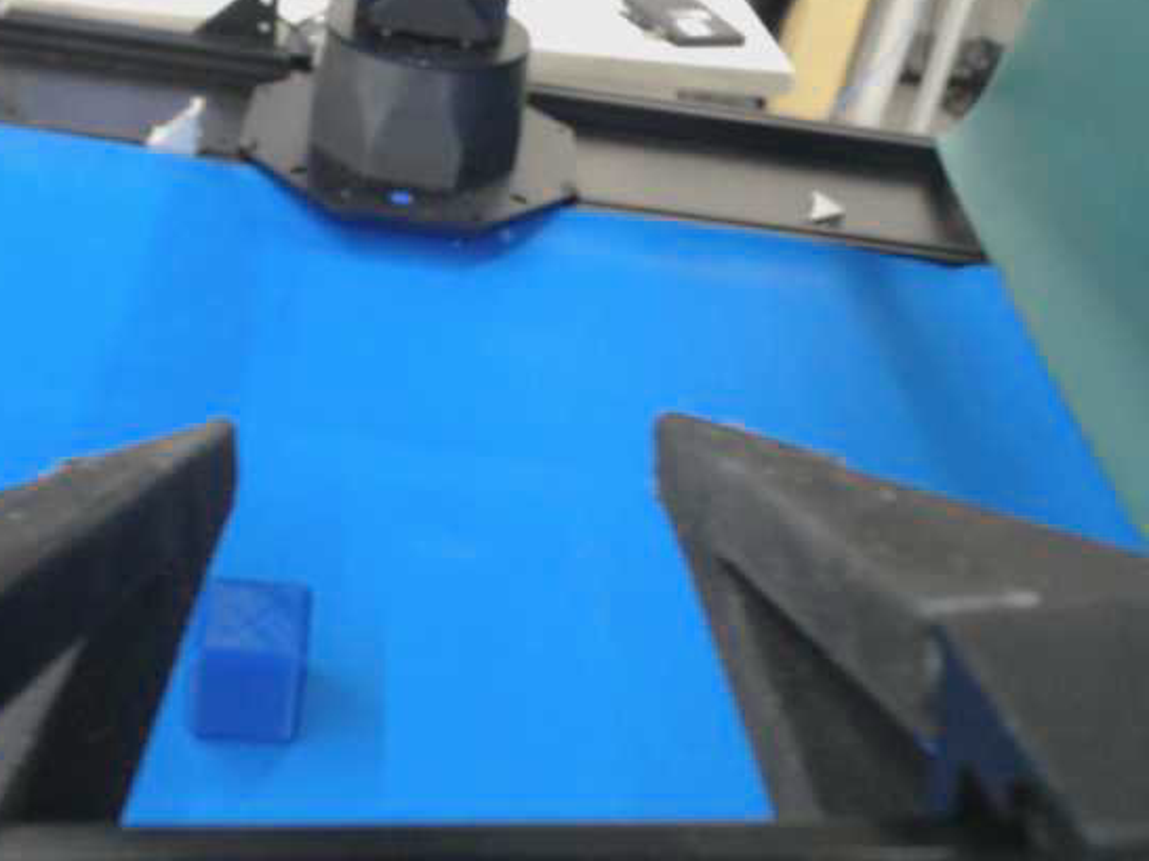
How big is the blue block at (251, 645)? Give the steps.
Actual span ≈ 5.5 cm
Endpoints: (242, 741), (258, 582)
Apparent span = √((258 − 242)² + (741 − 582)²) = 160 px
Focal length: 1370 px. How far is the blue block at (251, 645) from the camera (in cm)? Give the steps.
Depth = focal length × actual span ÷ apparent span = 1370 × 5.5 ÷ 160 = 47.1 cm
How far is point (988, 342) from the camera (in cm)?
76.1
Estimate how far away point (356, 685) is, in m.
0.504
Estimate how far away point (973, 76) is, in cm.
275.5
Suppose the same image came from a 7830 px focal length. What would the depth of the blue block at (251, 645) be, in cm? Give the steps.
Depth = focal length × actual span ÷ apparent span = 7830 × 5.5 ÷ 160 = 269.2 cm
